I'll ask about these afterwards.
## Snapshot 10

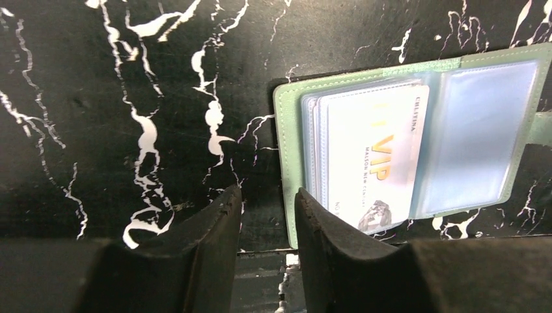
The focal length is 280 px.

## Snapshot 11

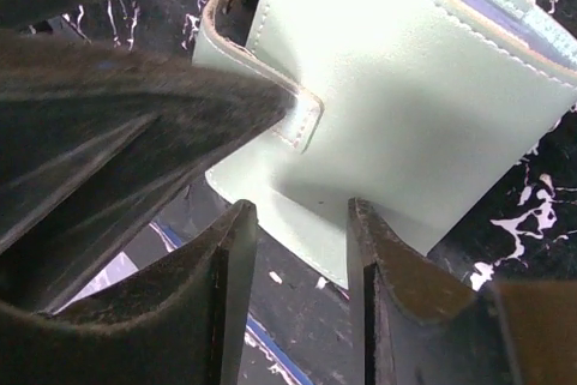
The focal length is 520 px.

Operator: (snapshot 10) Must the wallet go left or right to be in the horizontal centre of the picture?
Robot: left
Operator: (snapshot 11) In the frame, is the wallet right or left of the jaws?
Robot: right
